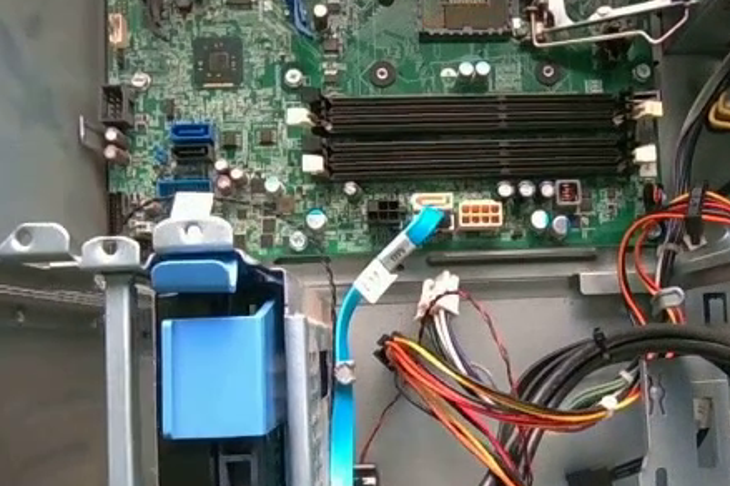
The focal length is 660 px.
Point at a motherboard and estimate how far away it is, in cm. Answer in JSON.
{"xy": [326, 62], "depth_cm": 29.2}
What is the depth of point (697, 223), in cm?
25.9
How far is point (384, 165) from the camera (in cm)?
28.6
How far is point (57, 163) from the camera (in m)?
0.248
